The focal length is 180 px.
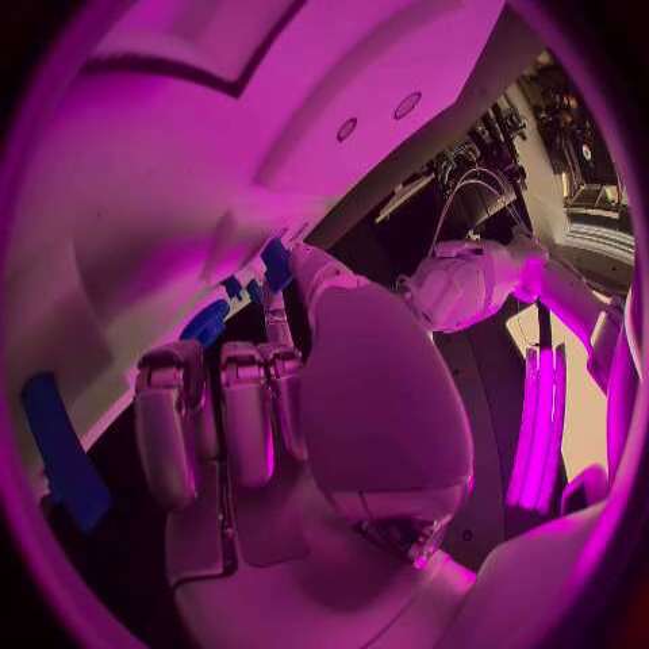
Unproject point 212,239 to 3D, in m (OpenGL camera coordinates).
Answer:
(-0.056, 0.036, -0.082)

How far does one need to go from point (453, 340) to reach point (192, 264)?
2.954m

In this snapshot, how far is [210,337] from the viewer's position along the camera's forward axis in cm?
17.2

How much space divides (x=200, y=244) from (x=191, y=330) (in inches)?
3.85

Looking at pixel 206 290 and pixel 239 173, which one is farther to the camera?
pixel 206 290

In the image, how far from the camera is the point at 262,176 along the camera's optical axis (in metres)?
0.069

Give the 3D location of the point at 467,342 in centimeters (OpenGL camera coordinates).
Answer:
(202.7, -19.8, -200.9)

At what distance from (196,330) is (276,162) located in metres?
0.139

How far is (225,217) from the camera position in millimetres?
75

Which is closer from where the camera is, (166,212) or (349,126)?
(166,212)

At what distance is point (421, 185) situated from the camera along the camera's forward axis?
112.6 centimetres

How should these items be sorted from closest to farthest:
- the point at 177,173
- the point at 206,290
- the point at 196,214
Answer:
the point at 177,173
the point at 196,214
the point at 206,290

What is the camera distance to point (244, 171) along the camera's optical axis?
6.0cm

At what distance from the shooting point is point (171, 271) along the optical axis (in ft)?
0.227

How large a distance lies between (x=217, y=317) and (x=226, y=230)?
104 mm

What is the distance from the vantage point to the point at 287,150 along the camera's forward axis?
61 millimetres

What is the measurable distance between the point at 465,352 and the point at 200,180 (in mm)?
2802

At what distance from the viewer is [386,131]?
0.091 m

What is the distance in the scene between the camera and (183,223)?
5.6cm

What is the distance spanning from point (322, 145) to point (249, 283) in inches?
6.76

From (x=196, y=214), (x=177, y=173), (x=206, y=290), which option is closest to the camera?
(x=177, y=173)

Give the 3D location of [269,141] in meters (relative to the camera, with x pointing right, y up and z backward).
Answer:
(-0.020, 0.058, -0.056)
